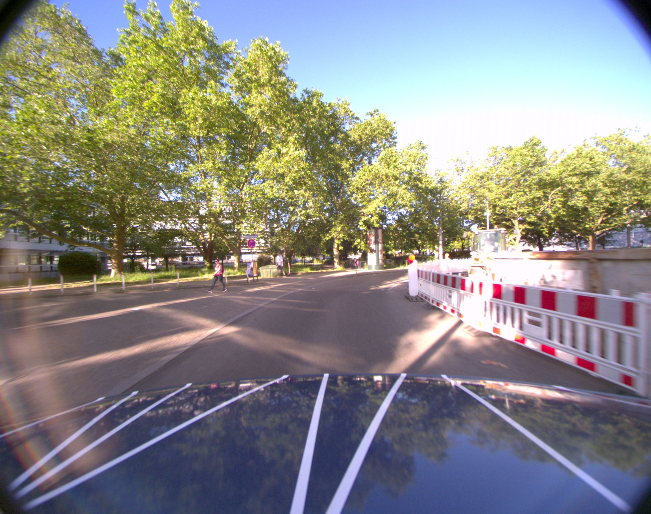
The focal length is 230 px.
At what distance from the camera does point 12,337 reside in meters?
5.48

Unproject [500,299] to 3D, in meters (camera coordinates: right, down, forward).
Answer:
(2.84, 0.65, 3.75)

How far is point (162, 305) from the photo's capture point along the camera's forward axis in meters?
8.70

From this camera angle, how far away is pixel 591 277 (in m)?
3.19

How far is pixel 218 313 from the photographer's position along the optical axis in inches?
276

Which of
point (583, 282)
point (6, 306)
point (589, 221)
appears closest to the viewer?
point (583, 282)

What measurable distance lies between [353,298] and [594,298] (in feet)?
21.3

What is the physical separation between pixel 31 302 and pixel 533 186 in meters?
38.3

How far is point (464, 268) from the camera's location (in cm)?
1745

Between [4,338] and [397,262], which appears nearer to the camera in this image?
[4,338]

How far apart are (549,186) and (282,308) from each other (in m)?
31.5

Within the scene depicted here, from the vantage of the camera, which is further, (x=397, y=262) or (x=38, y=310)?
(x=397, y=262)

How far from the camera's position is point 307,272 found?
2151cm

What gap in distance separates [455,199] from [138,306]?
29.4 metres

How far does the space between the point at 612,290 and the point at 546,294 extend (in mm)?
966

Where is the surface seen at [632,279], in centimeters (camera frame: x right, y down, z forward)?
(373, 25, 279)

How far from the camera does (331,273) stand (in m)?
20.2

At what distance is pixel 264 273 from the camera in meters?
17.8

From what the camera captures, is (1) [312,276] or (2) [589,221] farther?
(2) [589,221]

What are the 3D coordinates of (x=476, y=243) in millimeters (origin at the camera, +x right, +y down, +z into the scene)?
(7354, -792, 11206)

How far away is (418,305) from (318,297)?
3.95 meters

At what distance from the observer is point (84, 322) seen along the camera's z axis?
21.5 feet

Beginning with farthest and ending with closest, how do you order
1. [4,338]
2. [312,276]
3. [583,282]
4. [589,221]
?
[589,221] → [312,276] → [4,338] → [583,282]
